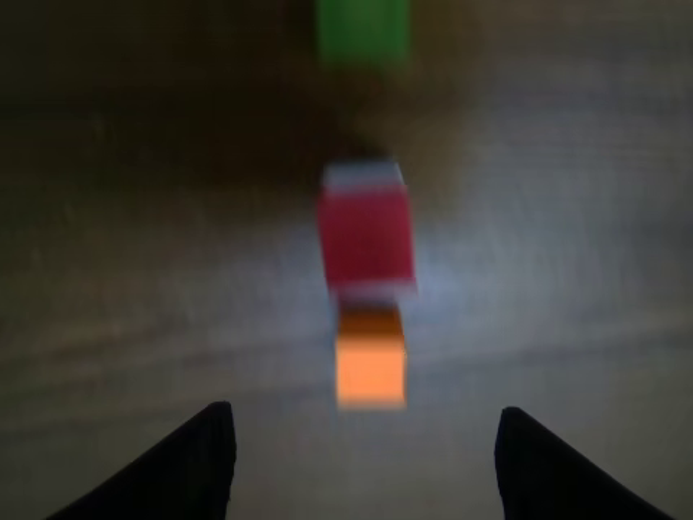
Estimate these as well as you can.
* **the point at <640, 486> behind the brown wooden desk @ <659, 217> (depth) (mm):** 42
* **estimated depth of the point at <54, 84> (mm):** 161
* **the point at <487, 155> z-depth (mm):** 163
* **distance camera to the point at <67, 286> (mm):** 187
